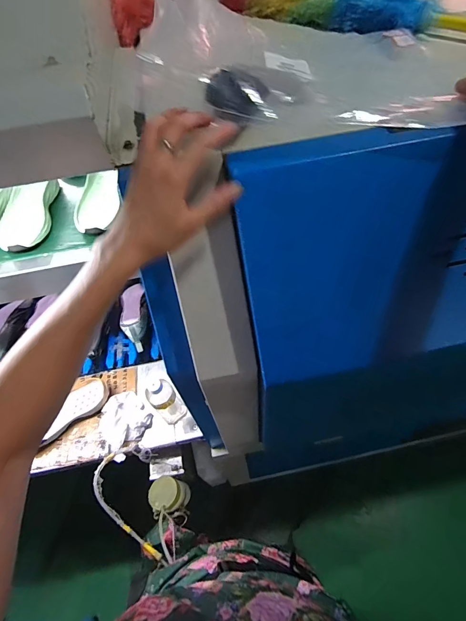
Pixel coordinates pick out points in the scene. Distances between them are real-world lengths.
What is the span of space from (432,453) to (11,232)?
148.5 centimetres

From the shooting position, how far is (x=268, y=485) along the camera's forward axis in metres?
1.38

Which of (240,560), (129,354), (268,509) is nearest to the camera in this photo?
(240,560)

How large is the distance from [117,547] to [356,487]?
1044 millimetres

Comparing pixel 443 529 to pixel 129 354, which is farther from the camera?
pixel 443 529

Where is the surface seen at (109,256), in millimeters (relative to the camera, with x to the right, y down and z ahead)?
(-112, -49, 287)

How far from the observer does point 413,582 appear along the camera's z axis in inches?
43.35

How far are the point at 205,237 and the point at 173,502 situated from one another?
67.2 centimetres

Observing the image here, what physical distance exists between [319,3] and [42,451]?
1099mm

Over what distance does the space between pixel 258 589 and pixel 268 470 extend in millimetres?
1115

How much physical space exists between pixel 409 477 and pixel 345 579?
0.46 metres

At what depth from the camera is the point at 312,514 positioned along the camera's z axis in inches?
52.68

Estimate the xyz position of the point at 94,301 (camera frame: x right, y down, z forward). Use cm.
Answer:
(-12.3, -0.8, 28.3)

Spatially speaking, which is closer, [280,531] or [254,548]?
[254,548]

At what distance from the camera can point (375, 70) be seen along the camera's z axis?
0.42 metres

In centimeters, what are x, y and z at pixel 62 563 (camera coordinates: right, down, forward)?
(-67.0, 99.6, 125.0)

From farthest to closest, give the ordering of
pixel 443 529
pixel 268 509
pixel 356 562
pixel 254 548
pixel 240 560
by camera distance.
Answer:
pixel 268 509, pixel 356 562, pixel 443 529, pixel 254 548, pixel 240 560

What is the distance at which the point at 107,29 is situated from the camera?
0.57 m

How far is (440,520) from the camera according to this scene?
3.642 ft

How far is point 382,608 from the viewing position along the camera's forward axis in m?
1.12

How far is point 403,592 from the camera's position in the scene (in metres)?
1.11

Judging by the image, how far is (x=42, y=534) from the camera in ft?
4.04

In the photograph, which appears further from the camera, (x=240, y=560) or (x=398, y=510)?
(x=398, y=510)
